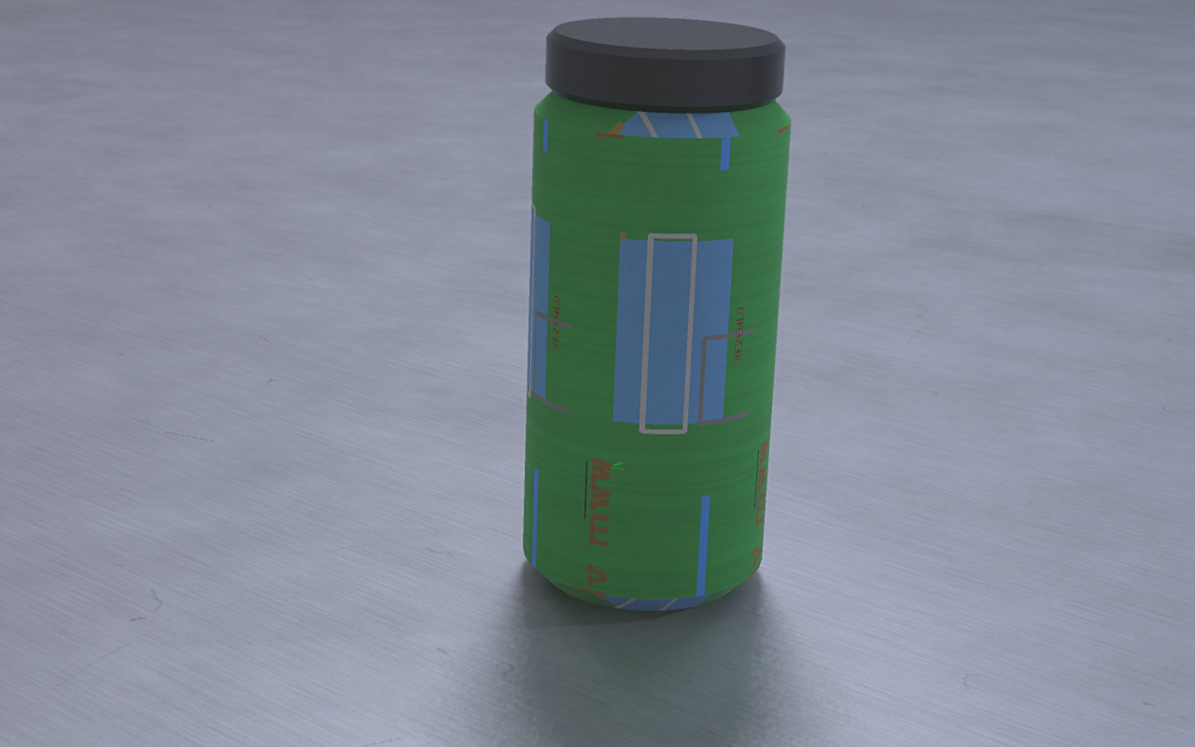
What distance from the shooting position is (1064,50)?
4.885ft

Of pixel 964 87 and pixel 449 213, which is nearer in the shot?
pixel 449 213

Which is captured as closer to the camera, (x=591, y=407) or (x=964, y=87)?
(x=591, y=407)

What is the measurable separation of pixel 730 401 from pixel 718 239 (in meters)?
0.043

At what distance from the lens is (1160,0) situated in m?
1.831

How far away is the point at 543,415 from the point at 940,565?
123 millimetres

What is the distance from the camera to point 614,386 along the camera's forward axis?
47.4 cm

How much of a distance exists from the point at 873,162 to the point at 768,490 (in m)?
0.508

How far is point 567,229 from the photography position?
1.542 feet

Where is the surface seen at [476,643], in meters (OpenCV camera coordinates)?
(-0.030, 0.066, 0.476)

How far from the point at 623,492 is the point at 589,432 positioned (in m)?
0.017

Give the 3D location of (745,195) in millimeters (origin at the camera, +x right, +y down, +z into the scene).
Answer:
(35, -43, 465)

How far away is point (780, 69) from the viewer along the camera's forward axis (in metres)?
0.471

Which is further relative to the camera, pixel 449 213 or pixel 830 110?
pixel 830 110

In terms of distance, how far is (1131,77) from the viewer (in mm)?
1376

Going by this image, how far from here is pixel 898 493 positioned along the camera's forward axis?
22.96 inches

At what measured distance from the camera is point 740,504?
0.493 meters
